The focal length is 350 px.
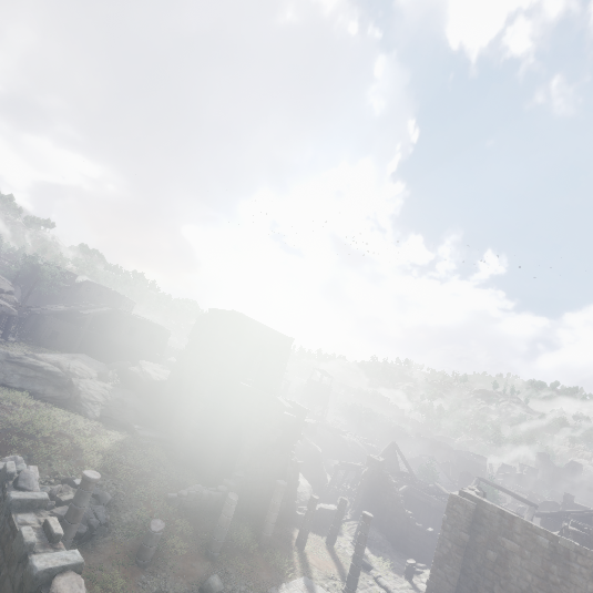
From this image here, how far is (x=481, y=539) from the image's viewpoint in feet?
59.7

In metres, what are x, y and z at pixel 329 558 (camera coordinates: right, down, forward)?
(1.94, 15.85, 21.42)

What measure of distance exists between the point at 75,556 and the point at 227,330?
1906cm

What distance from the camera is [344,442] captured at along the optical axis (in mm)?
53839

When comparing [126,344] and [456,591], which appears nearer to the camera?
[456,591]

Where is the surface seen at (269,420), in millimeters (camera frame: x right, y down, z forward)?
(-1634, 7472, 21000)

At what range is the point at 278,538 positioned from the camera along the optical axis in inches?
803

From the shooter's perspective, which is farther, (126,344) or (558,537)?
(126,344)

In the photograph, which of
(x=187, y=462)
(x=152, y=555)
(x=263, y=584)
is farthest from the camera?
(x=187, y=462)

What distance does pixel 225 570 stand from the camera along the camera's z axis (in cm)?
1550

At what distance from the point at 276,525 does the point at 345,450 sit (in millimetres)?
33559

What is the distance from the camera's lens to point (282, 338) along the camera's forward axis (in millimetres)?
28301

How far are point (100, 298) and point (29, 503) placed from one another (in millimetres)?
63853

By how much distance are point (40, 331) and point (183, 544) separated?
1083 inches

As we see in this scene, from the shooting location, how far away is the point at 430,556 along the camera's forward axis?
89.1ft

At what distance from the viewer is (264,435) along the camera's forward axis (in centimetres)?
2074

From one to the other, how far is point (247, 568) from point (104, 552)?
667 centimetres

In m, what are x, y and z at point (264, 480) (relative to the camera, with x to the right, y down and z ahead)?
(-2.02, 11.35, 21.61)

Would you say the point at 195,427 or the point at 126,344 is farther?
the point at 126,344

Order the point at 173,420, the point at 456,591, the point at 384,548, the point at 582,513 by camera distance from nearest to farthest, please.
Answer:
the point at 456,591
the point at 173,420
the point at 384,548
the point at 582,513

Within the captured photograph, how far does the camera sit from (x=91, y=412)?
2291 centimetres

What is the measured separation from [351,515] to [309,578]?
43.2 ft

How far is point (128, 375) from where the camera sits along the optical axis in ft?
93.2
